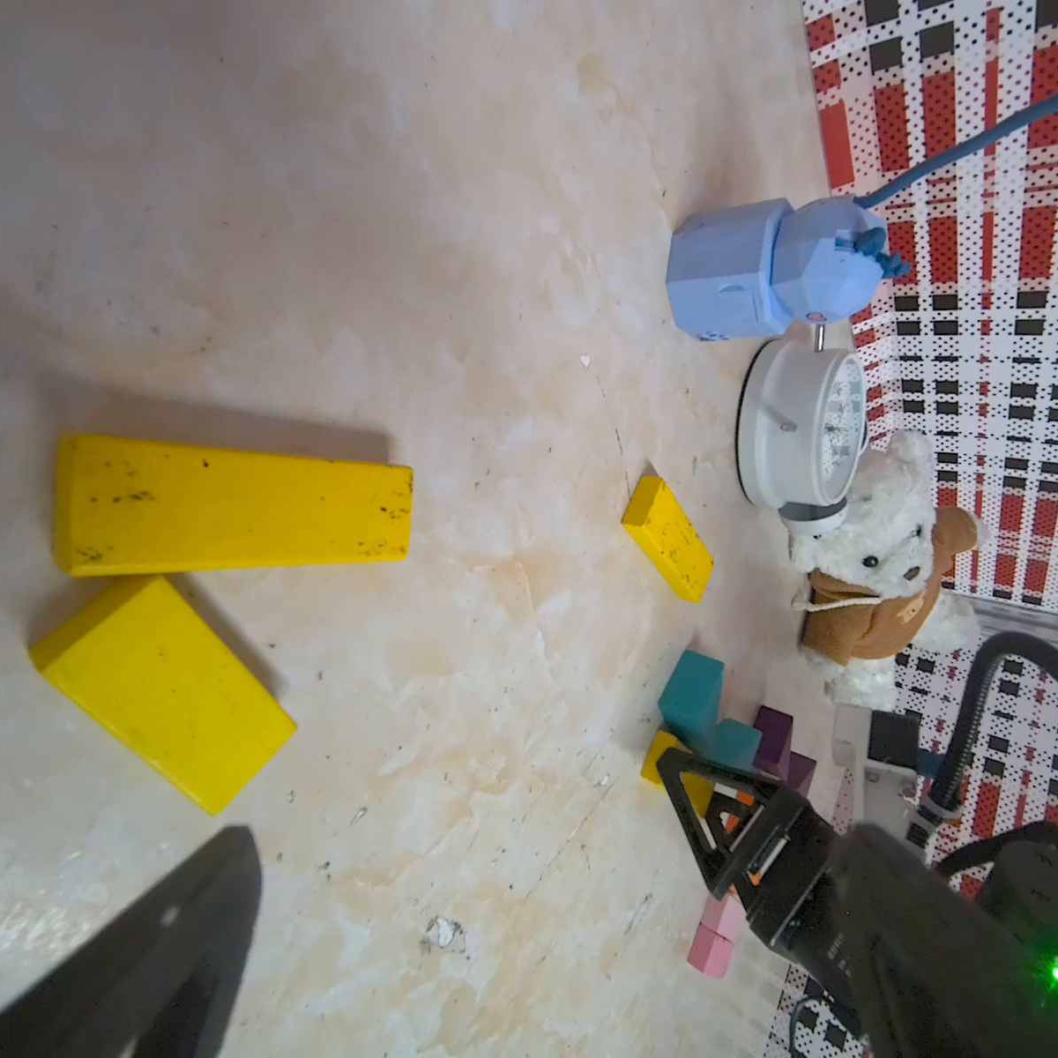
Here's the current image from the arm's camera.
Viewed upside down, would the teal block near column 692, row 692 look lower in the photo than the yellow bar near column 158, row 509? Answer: no
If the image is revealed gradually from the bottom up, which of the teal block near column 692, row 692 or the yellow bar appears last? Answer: the yellow bar
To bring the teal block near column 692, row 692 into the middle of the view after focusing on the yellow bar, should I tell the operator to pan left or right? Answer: right
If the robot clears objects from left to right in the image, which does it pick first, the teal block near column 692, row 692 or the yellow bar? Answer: the yellow bar
